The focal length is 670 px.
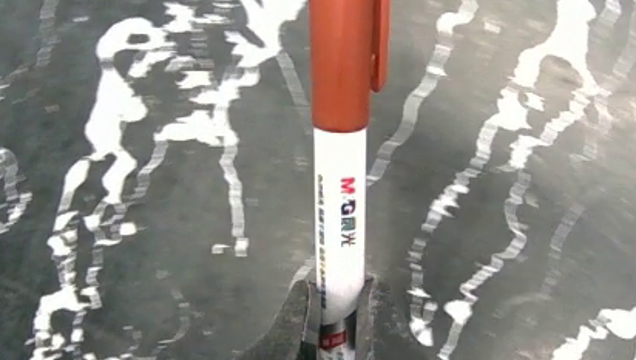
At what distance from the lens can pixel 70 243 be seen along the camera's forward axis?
256mm

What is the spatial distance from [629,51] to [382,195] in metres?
0.093

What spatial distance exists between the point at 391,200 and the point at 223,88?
7.0 centimetres

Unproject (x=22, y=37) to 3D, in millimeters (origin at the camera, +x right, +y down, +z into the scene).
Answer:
(-105, -50, 252)

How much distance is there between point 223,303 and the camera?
0.246 metres

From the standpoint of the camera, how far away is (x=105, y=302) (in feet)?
0.837

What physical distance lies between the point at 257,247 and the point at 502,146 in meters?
0.093

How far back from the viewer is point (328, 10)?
4.51 inches

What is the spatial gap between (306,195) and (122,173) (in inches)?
2.67

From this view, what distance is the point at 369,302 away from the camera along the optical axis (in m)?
0.126

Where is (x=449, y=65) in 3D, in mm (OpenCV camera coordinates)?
(44, -38, 221)

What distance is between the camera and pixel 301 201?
0.774ft

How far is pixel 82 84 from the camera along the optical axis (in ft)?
0.817

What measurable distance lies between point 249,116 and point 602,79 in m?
0.119

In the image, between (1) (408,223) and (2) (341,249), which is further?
(1) (408,223)

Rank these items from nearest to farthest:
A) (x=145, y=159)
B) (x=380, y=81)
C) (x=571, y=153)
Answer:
1. (x=380, y=81)
2. (x=571, y=153)
3. (x=145, y=159)

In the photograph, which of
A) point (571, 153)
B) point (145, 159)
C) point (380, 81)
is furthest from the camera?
point (145, 159)

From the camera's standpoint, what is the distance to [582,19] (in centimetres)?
21.1

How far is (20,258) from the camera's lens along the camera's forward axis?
261 millimetres

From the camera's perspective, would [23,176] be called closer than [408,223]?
No

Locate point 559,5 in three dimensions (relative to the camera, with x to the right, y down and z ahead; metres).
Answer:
(0.078, -0.056, 0.213)

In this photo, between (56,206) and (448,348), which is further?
(56,206)

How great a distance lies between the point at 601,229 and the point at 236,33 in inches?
5.52
